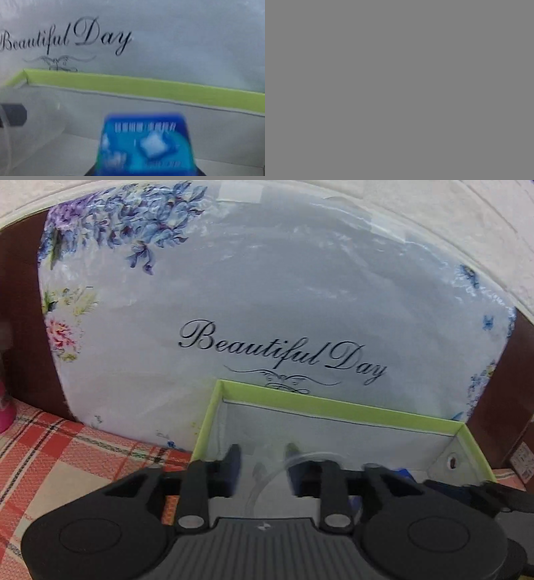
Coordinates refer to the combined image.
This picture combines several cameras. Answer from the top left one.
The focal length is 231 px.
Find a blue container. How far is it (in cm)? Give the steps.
Pixel: (143, 168)
Edge pixels: (95, 170), (197, 169)
Apparent size = sqrt((197 - 95)^2 + (170 - 169)^2) = 102 px
Real size ≈ 4.7 cm
Depth = focal length * real size / apparent size = 231 * 4.7 / 102 = 10.6 cm
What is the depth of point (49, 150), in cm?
24.4
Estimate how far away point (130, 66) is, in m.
0.195
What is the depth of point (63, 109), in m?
0.241
